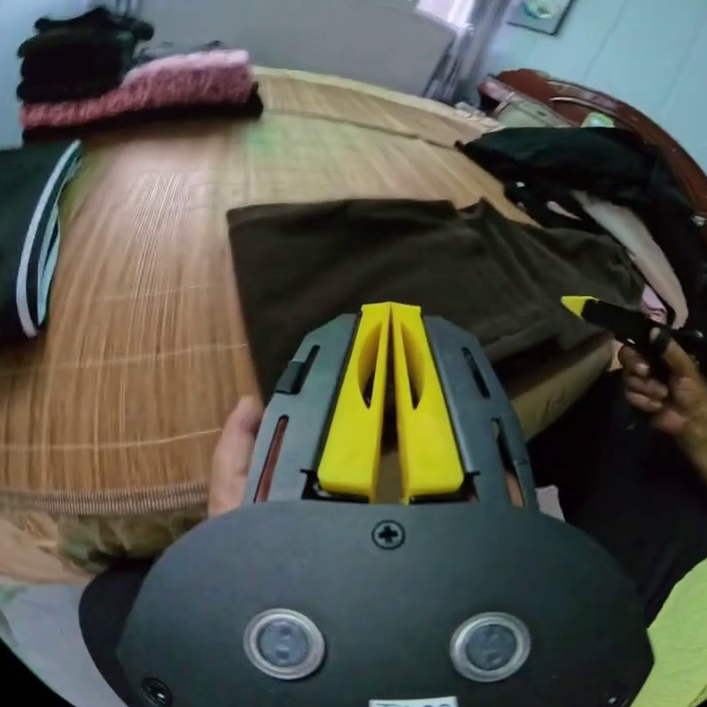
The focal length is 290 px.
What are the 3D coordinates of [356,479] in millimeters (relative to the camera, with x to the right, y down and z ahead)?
(0, 30, 66)

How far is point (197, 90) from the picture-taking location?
352 millimetres

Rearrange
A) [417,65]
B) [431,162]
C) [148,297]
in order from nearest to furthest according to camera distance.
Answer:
[148,297] < [431,162] < [417,65]

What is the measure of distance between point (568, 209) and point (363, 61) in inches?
74.39

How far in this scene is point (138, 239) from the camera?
237 mm

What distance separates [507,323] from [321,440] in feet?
0.801

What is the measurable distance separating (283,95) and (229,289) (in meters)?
0.784

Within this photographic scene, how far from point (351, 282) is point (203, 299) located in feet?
0.427

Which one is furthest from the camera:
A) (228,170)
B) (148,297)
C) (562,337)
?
(228,170)

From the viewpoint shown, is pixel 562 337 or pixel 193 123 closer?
pixel 562 337

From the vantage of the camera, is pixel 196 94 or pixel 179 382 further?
pixel 196 94

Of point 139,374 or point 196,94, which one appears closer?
point 139,374

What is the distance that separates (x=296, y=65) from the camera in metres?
1.265

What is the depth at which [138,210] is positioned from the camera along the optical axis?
257mm

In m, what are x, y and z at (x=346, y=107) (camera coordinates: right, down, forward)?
(-0.043, -0.734, 0.659)

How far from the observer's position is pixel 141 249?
0.764ft

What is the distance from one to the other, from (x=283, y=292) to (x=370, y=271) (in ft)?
0.283

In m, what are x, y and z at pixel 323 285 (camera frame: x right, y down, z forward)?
(-0.026, -0.056, 0.233)

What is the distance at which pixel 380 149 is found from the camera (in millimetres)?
507

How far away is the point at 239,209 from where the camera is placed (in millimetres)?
246

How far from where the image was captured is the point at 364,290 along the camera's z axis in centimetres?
24.3

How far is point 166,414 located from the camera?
173 millimetres
